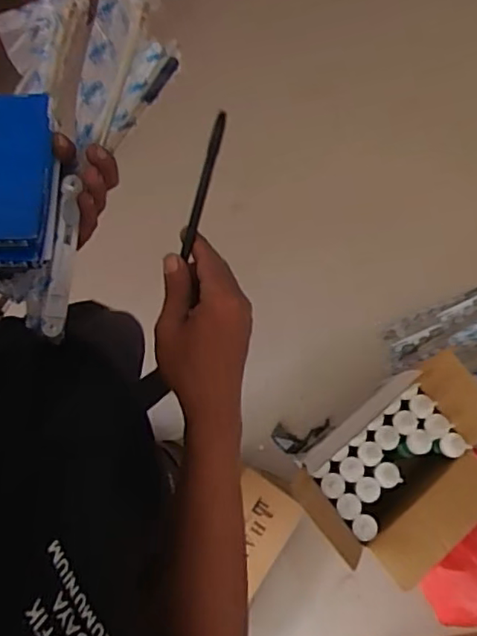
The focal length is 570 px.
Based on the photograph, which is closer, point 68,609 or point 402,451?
point 68,609

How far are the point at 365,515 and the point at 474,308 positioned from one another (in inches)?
24.23

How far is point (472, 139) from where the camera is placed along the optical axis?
152.7cm

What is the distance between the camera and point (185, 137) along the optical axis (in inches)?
75.28

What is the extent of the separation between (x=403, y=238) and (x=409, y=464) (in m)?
0.64

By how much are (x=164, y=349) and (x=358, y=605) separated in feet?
4.01

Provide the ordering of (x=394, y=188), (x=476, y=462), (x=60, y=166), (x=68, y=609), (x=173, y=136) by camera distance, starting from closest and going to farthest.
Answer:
1. (x=68, y=609)
2. (x=60, y=166)
3. (x=476, y=462)
4. (x=394, y=188)
5. (x=173, y=136)

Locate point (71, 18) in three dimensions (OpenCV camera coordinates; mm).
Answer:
(-169, -302, 560)

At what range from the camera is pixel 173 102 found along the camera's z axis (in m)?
1.95

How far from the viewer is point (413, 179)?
1597mm

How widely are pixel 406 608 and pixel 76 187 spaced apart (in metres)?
1.30

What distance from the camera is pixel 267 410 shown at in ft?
4.79

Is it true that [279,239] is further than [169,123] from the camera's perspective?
No

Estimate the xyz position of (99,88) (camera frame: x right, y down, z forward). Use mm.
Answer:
(-122, -201, 491)

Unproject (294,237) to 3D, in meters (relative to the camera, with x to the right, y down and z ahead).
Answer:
(0.165, -0.239, 1.678)

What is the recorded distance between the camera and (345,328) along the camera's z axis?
1528 millimetres

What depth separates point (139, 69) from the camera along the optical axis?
53.1cm

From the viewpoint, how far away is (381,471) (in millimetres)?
1201

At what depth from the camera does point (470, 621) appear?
1245 millimetres

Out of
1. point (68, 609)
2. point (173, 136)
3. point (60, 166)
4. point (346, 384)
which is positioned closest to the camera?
point (68, 609)

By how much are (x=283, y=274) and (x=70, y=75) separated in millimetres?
1135

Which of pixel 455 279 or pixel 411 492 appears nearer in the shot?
pixel 411 492

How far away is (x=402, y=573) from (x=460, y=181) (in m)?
0.99
